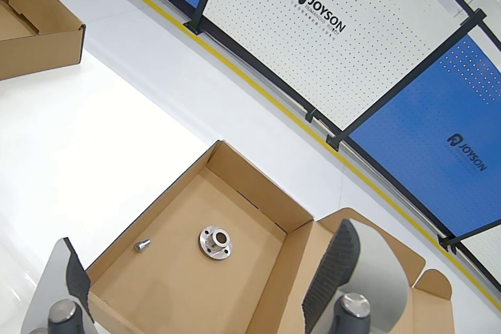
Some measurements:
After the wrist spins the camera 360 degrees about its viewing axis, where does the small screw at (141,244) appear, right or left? left
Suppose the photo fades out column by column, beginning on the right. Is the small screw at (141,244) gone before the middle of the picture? no
